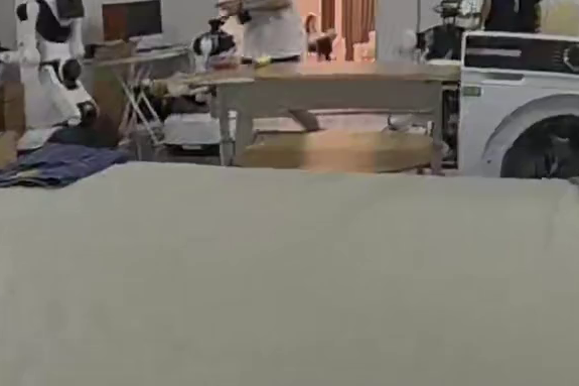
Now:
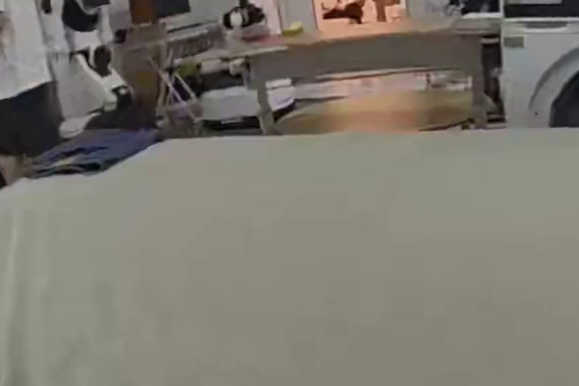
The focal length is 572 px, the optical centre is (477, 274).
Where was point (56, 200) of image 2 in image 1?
[15, 212]
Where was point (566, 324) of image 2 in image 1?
[499, 364]
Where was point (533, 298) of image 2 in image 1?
[470, 339]
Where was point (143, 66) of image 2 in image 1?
[111, 83]
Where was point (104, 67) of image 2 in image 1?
[72, 80]
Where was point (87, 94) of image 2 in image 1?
[52, 106]
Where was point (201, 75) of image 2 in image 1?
[167, 98]
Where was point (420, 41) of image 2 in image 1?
[384, 83]
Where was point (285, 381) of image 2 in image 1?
out of view
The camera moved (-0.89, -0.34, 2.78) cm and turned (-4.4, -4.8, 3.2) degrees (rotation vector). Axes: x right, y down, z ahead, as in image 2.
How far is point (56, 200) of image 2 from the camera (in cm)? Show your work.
In image 1: (15, 212)
Lens distortion: too large to triangulate
Depth by eye: about 86.3 cm
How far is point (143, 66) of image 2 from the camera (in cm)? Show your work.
In image 1: (111, 83)
Lens distortion: too large to triangulate
Depth by eye: about 403.1 cm
